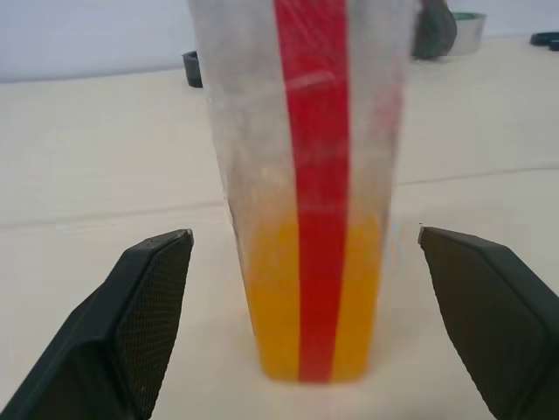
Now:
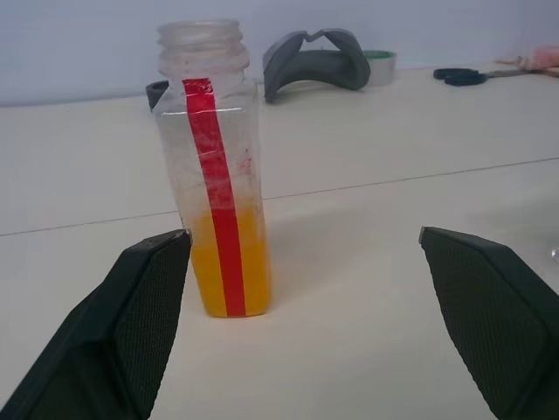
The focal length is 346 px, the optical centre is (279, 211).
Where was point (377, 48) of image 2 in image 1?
[459, 11]
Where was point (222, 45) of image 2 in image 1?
out of view
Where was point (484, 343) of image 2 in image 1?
on the gripper
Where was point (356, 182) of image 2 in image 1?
[466, 173]
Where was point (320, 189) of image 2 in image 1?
[416, 182]
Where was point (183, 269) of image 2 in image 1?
on the gripper
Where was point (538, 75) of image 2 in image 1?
out of view
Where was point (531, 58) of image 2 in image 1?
out of view
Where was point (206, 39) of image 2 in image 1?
out of view
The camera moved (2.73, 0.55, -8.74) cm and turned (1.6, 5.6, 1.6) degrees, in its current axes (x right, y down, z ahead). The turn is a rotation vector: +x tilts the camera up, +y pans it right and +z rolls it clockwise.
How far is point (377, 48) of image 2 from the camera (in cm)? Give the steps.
In image 1: (459, 11)
Lens distortion: small
Without the rotation = (459, 11) rotated by (-1.6, -5.6, -1.6) degrees = (411, 28)
Shift in x = 411 - 377 = 34 px
Pixels from centre = 411 - 279 = 132 px
Depth = (focal length * move right - pixels from centre * move ahead) / shift = (346 * 2.73 - 132 * (-8.74)) / 34 = (944.58 - (-1153.68)) / 34 = 2098.26 / 34 = 61.7 cm
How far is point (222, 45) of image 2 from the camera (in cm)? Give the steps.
In image 1: out of view, so can't triangulate
Estimated depth: about 14.3 cm
